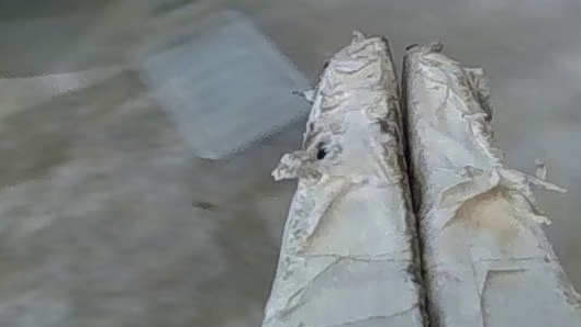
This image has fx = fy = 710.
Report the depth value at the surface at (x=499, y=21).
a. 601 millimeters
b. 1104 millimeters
b
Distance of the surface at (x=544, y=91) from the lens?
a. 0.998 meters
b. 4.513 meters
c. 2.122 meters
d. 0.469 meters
a
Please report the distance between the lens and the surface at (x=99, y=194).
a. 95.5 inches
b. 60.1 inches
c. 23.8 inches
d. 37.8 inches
d
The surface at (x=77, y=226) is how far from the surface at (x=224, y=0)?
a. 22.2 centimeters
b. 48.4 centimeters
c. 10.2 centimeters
b
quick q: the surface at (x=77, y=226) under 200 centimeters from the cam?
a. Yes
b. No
a
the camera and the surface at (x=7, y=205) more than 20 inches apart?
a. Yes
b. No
a
